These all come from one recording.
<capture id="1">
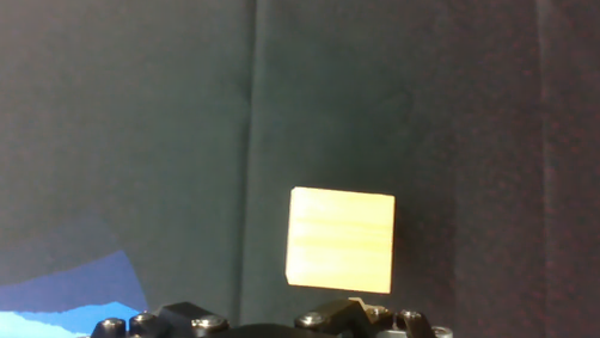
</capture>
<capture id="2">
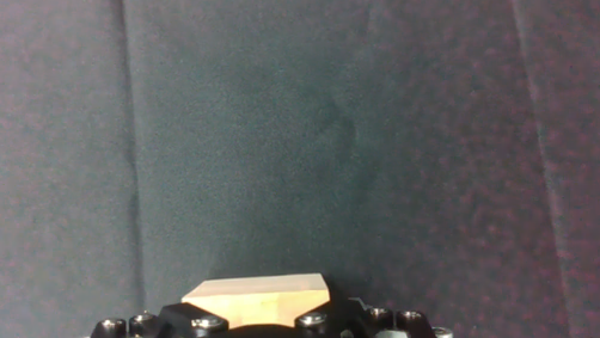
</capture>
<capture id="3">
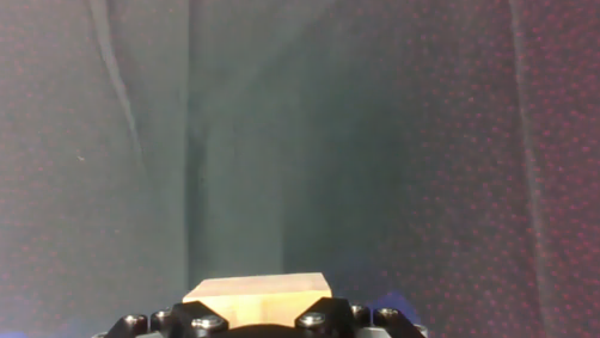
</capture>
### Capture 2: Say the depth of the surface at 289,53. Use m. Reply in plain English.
It's about 0.289 meters away.

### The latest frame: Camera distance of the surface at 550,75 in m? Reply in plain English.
Maybe 0.358 meters.

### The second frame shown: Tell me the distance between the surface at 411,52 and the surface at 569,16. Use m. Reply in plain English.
They're about 0.085 meters apart.

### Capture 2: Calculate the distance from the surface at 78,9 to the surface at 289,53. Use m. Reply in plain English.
It comes to 0.119 meters.

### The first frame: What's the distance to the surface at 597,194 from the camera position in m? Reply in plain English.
It's 0.400 meters away.

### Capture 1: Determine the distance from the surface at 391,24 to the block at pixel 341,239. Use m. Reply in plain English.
roughly 0.173 meters

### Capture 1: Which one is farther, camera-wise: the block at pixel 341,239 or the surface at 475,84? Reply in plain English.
Probably the surface at 475,84.

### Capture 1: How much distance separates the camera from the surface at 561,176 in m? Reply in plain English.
Maybe 0.400 meters.

